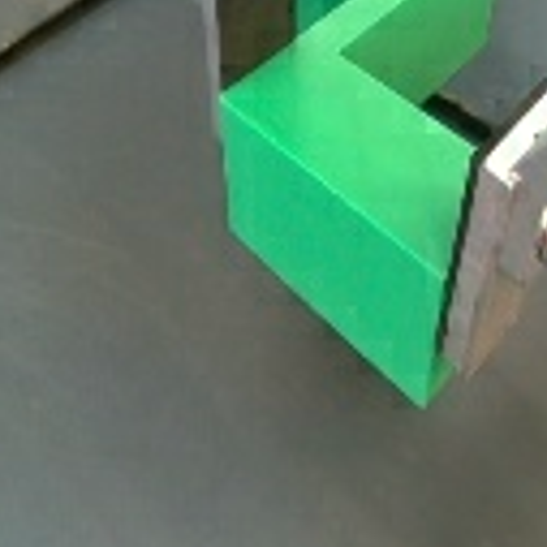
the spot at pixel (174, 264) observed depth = 25.0cm
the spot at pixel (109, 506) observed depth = 20.0cm
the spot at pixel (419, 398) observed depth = 14.9cm
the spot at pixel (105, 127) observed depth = 29.1cm
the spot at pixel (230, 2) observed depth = 15.4cm
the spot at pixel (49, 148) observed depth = 28.5cm
